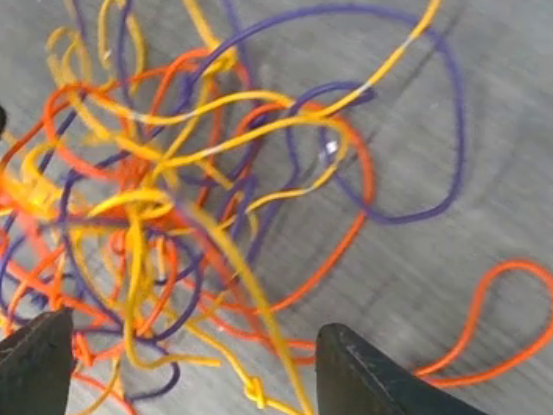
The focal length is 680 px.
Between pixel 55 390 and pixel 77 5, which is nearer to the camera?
pixel 55 390

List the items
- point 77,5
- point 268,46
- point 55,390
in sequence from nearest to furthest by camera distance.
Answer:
point 55,390
point 268,46
point 77,5

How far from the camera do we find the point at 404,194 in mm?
187

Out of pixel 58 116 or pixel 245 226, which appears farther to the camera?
pixel 58 116

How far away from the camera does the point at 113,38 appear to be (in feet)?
0.72

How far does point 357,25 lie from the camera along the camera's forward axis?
7.51 inches

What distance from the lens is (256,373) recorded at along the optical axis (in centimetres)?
20.4

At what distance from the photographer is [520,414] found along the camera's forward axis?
0.18 metres

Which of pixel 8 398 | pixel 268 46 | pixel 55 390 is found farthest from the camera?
pixel 268 46

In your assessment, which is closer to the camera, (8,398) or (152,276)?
(8,398)

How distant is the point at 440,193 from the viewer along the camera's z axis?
18.4 cm

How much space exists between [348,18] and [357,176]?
0.04 metres

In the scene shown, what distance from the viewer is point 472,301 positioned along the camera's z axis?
18.1cm

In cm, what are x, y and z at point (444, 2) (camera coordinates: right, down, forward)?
(4.2, -5.2, 18.2)

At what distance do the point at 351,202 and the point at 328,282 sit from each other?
0.02 meters

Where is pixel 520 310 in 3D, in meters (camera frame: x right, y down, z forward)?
(0.061, 0.027, 0.178)

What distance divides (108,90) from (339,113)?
76 millimetres

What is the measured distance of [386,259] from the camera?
0.622ft

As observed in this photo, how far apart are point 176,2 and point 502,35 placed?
0.310 feet

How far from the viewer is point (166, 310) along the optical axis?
210mm

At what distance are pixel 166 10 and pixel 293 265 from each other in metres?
0.09

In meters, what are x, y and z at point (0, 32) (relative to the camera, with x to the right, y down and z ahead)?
(-0.098, -0.062, 0.236)

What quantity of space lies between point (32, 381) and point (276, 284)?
9.8 cm
